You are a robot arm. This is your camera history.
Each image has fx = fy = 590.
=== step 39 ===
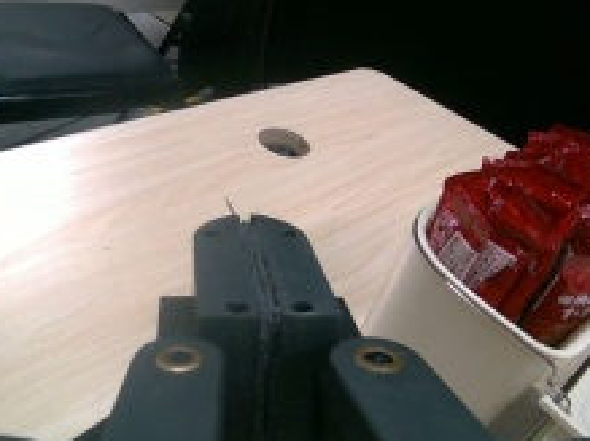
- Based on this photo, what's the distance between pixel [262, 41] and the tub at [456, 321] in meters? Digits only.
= 1.54
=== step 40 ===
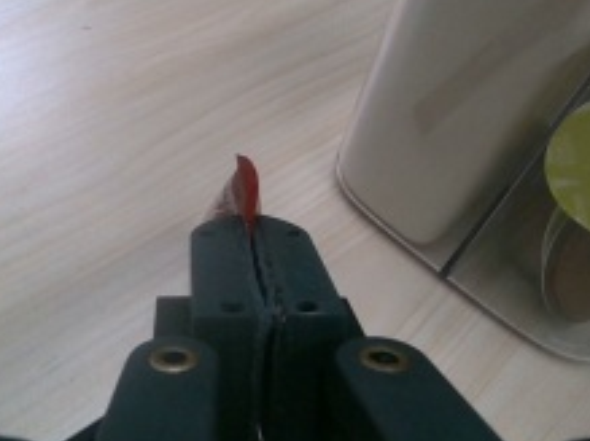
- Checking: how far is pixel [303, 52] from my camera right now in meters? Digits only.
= 0.36
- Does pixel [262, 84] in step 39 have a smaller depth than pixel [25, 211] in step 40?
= no
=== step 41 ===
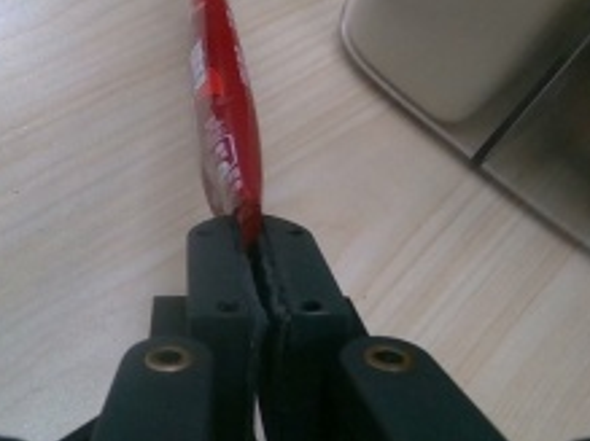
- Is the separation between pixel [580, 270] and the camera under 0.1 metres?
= no
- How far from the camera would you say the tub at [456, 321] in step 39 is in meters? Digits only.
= 0.23
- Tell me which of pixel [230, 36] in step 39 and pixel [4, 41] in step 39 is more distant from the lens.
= pixel [230, 36] in step 39
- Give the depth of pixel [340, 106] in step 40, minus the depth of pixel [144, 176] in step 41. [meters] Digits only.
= 0.17
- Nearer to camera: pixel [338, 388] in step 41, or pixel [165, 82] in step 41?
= pixel [338, 388] in step 41
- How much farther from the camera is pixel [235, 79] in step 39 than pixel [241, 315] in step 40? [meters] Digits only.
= 1.66
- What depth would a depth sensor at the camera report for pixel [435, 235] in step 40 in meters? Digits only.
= 0.26
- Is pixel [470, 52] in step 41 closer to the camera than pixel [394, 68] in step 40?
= yes
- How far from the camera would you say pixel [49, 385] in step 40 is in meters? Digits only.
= 0.19
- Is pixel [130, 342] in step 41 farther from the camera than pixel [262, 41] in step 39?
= no
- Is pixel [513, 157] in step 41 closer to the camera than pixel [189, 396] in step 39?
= no
